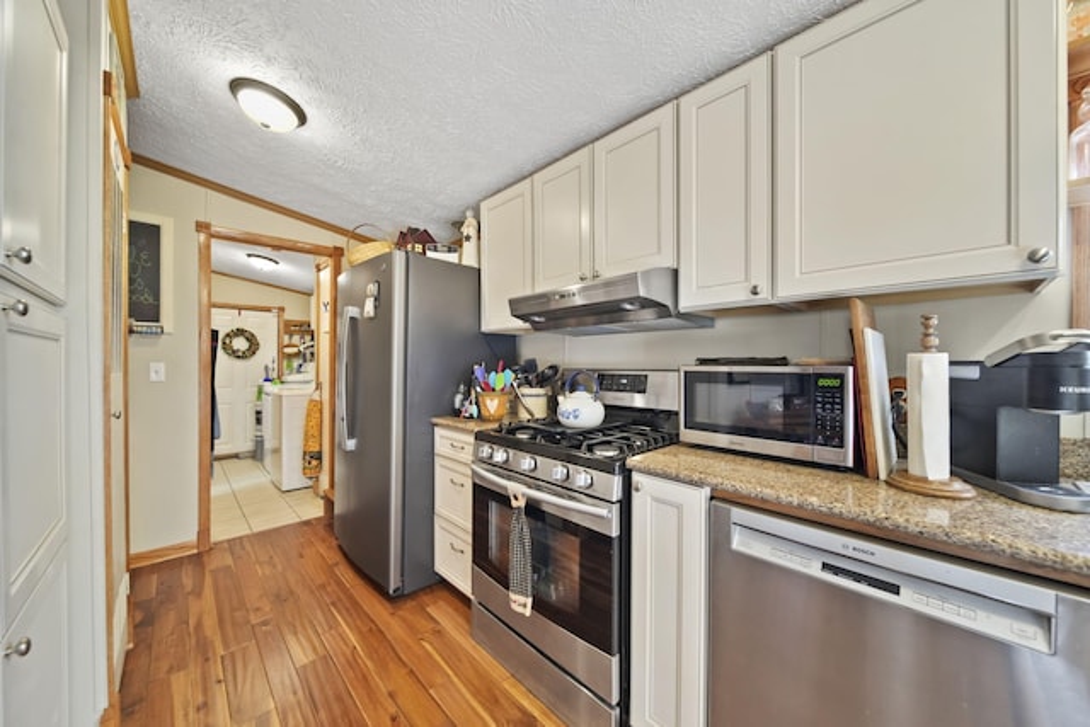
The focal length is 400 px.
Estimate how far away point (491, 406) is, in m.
2.068
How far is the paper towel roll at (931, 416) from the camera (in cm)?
98.0
